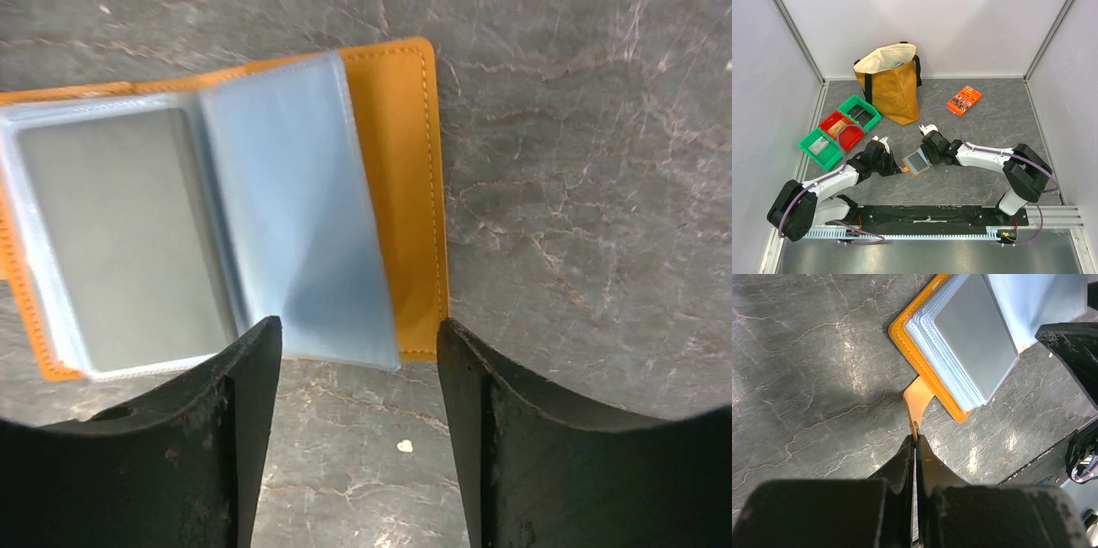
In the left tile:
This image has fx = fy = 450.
Question: You're trying to reach the grey card located at (119, 227). Move left or right?
Answer: Left

Question: What's the approach-axis offset to the grey card located at (119, 227) from the fingertips? Roughly is fine. Don't use digits.
Answer: Twenty-eight millimetres

